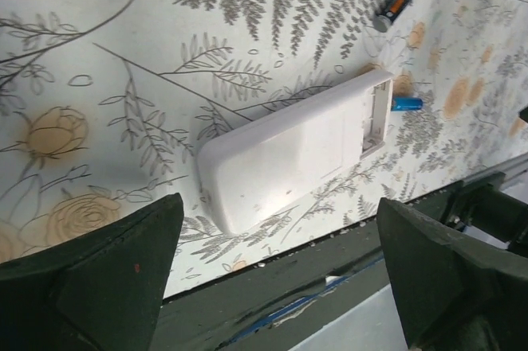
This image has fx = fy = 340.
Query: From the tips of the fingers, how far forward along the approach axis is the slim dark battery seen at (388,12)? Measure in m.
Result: 0.109
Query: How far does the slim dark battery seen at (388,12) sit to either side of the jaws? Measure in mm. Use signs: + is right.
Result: 61
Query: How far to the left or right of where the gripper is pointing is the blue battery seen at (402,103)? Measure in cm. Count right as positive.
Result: 8.5
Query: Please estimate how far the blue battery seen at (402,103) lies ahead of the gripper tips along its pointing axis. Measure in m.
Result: 0.107
